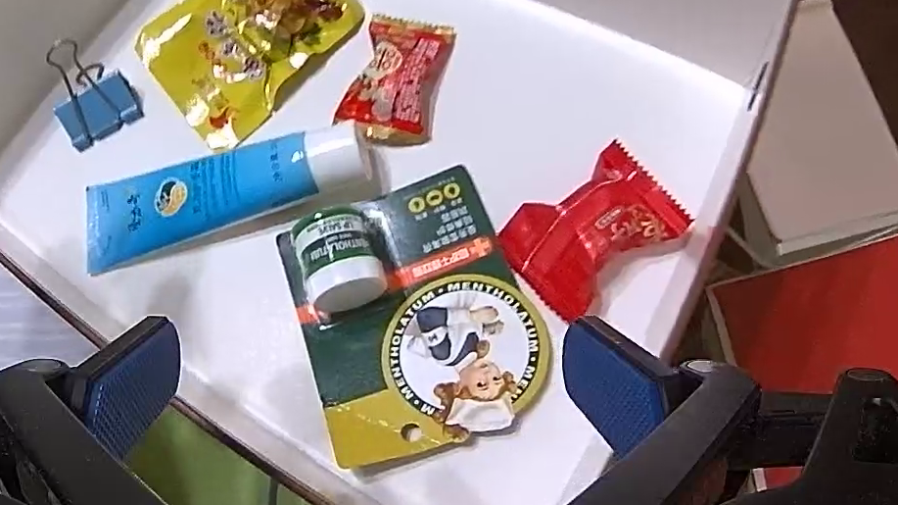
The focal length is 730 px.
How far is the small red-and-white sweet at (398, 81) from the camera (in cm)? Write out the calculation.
True size ≈ 3.7 cm
Endpoints: (361, 72), (438, 92)
Size in pixels = √((438 − 361)² + (92 − 72)²) = 80 px
Depth = focal length × true size ÷ size in pixels = 730 × 3.7 ÷ 80 = 33.8 cm
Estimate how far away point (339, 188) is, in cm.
31.5
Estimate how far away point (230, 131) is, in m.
0.353
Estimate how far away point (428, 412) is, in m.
0.269
